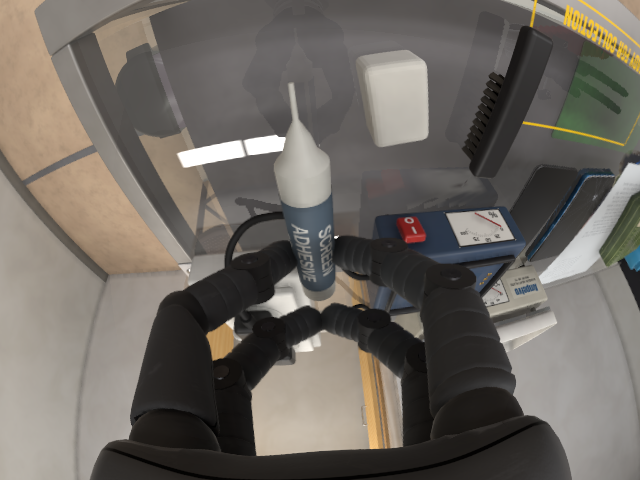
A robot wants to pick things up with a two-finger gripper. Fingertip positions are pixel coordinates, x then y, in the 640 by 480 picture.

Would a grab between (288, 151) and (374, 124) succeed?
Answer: No

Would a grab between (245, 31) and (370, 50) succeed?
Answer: No

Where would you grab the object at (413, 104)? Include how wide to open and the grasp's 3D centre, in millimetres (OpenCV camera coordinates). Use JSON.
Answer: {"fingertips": [[334, 116], [435, 67]], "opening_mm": 66, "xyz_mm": [36, -83, 131]}

